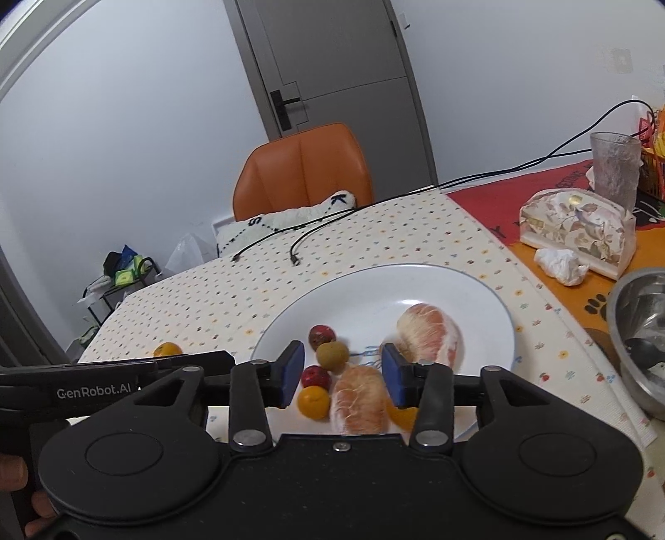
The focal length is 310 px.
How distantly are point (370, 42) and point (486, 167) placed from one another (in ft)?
3.19

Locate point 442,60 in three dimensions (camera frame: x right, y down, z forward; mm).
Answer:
(456, -968, 1107)

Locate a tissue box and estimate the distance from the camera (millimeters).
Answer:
[577,224], 253 millimeters

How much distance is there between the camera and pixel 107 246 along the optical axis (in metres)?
1.70

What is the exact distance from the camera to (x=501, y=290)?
0.914 ft

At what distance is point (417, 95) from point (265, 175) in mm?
1136

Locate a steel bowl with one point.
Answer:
(640,332)

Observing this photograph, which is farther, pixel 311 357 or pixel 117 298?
pixel 117 298

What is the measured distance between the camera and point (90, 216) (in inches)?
61.86

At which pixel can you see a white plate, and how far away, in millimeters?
(416,272), 291 millimeters

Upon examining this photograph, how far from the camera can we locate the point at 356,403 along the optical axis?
19.9cm

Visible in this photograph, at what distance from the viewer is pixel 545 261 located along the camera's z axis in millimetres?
275

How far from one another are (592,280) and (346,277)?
26.5cm

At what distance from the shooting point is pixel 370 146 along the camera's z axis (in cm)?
166.7

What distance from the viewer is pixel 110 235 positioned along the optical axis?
1.67 m

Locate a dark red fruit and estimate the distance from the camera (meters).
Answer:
(321, 336), 0.264 meters

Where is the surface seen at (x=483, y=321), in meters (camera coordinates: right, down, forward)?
(0.110, 0.037, 0.223)

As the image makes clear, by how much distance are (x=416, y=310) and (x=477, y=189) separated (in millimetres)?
366

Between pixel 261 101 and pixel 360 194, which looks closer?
pixel 360 194

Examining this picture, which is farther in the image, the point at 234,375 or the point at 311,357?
the point at 311,357

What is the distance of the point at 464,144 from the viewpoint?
50.42 inches

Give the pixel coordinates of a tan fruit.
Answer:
(333, 355)
